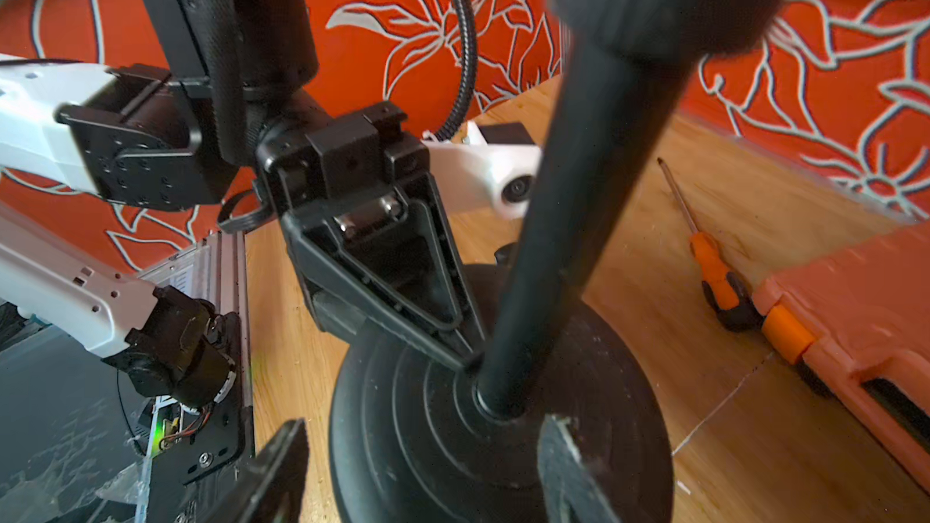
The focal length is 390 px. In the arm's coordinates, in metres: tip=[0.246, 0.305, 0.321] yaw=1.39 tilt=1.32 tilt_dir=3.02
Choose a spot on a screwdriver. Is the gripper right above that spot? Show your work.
Screwdriver: at (726, 289)
Where the gripper would land: (452, 481)
Gap right in the image ≈ 0.234 m
Gap up in the image ≈ 0.204 m
Image right, in the arm's axes = (cos(yaw), sin(yaw)) = (cos(1.39), sin(1.39)) = (0.180, 0.984)
Image up, in the arm's axes = (-sin(yaw), cos(yaw)) = (-0.984, 0.180)
Move = gap right · image right + gap up · image up = 0.234 · (0.180, 0.984) + 0.204 · (-0.984, 0.180) = (-0.159, 0.267) m
New position = tip + move = (0.246, 0.305) + (-0.159, 0.267) = (0.087, 0.572) m
Distance to move = √((-0.159)² + 0.267²) = 0.311 m
Lined up (within 0.02 m)? 0.311 ≥ 0.02, so no
